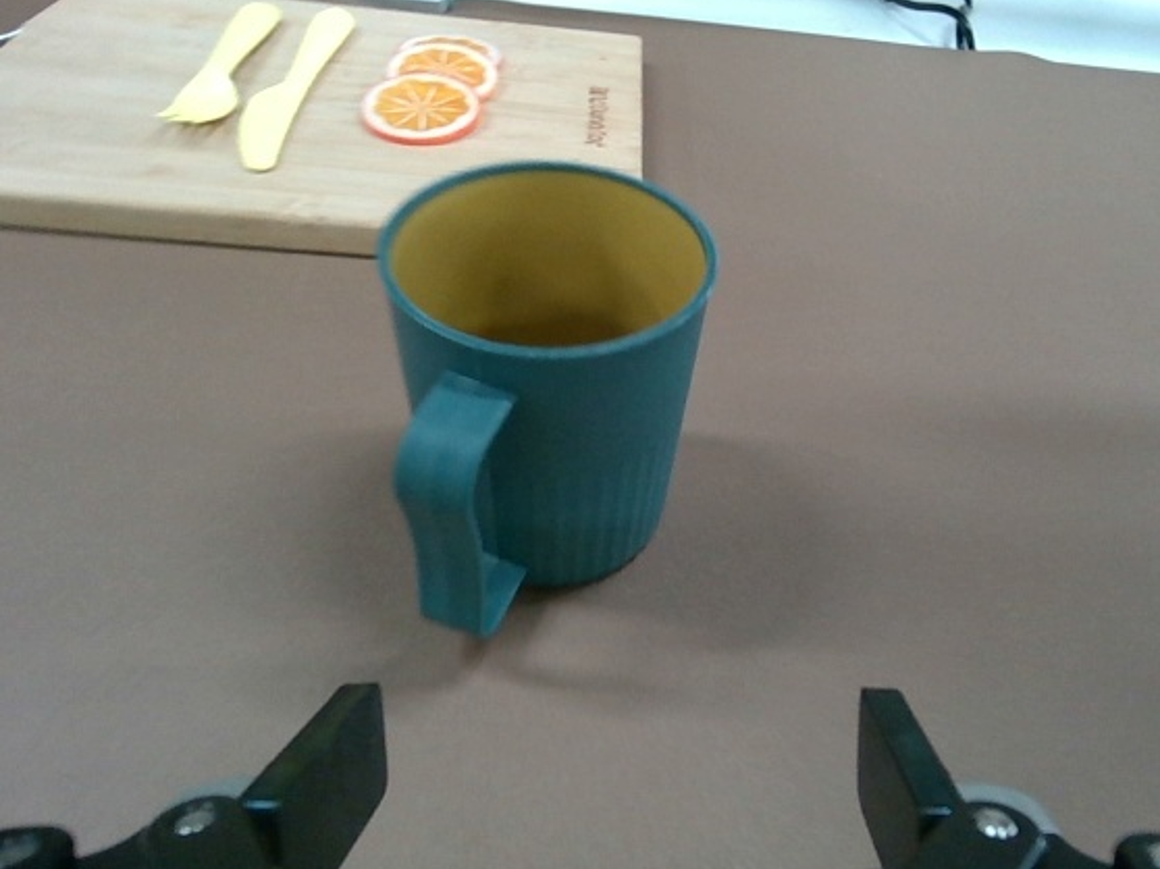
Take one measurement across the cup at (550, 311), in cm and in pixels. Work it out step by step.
Physical size ≈ 11.7 cm
Edges: (539, 162), (572, 583)
Apparent size = √((572 − 539)² + (583 − 162)²) = 422 px
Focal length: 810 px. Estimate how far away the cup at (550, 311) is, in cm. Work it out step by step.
Distance from the camera = focal length × physical size / apparent size = 810 × 11.7 / 422 = 22.5 cm
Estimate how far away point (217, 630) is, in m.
0.22
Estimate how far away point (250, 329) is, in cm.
30.1
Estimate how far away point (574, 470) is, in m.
0.20
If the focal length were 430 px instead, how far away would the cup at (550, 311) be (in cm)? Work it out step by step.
Distance from the camera = focal length × physical size / apparent size = 430 × 11.7 / 422 = 11.9 cm
